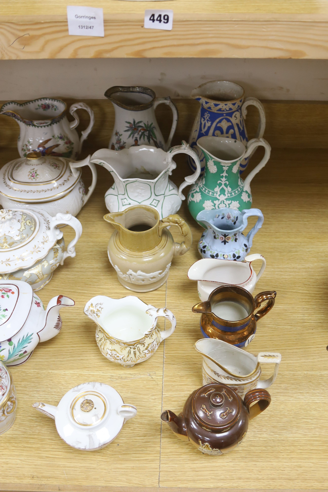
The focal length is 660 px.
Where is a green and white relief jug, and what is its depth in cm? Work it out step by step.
Location: (224, 174)
Edge pixels: (195, 219), (253, 138)
Apparent size = √((253 - 195)² + (219 - 138)²) = 100 px
True size ≈ 19.4 cm
Depth = focal length × true size / apparent size = 660 × 19.4 / 100 = 128.0 cm
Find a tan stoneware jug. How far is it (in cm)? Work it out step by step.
Location: (144, 246)
Edge pixels: (136, 291), (152, 207)
Apparent size = √((152 - 136)² + (291 - 207)²) = 86 px
True size ≈ 15.7 cm
Depth = focal length × true size / apparent size = 660 × 15.7 / 86 = 120.5 cm
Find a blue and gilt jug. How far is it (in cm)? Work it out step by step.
Location: (223, 115)
Edge pixels: (202, 171), (234, 83)
Apparent size = √((234 - 202)² + (171 - 83)²) = 94 px
True size ≈ 19.6 cm
Depth = focal length × true size / apparent size = 660 × 19.6 / 94 = 137.6 cm
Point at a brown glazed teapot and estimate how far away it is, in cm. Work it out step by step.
Location: (217, 417)
Edge pixels: (172, 430), (270, 401)
Apparent size = √((270 - 172)² + (430 - 401)²) = 102 px
True size ≈ 15.3 cm
Depth = focal length × true size / apparent size = 660 × 15.3 / 102 = 99.0 cm
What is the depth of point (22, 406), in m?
1.101
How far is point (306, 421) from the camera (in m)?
1.078
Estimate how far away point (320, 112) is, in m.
1.477
